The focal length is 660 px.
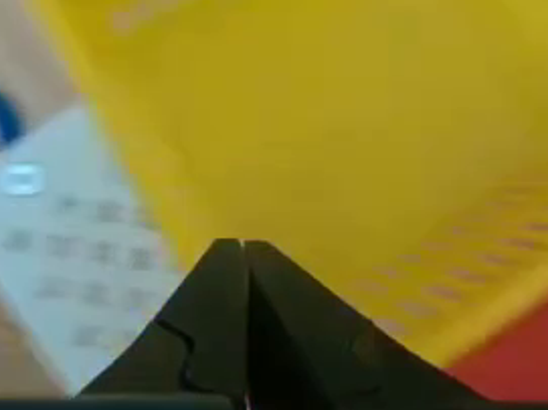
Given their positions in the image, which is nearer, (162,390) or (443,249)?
(162,390)

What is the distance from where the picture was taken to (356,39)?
0.193 metres

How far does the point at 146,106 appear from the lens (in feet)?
0.585

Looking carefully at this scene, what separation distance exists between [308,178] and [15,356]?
18.7cm

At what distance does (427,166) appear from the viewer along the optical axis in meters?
0.196

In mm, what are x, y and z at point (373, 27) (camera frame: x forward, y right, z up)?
(195, 29, 53)

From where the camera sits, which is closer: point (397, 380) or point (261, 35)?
point (397, 380)

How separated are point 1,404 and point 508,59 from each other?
19.5 cm

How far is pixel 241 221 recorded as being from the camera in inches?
7.25

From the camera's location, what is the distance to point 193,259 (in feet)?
0.441

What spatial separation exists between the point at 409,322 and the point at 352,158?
0.052 meters

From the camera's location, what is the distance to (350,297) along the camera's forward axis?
7.30 inches

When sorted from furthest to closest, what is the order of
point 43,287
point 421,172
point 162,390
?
1. point 421,172
2. point 43,287
3. point 162,390

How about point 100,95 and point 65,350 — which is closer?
point 100,95

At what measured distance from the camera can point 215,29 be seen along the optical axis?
0.183 metres

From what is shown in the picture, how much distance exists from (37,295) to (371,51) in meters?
0.118

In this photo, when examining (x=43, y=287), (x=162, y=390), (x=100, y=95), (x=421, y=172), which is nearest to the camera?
(x=162, y=390)

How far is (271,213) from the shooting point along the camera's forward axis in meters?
0.186

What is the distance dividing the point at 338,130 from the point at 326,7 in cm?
3.6

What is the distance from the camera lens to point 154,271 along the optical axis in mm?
179

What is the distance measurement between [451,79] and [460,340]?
0.086 metres

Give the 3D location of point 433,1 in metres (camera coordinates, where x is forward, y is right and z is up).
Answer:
(0.199, 0.047, 0.061)

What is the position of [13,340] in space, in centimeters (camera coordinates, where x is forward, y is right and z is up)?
(29.8, -12.2, -6.3)
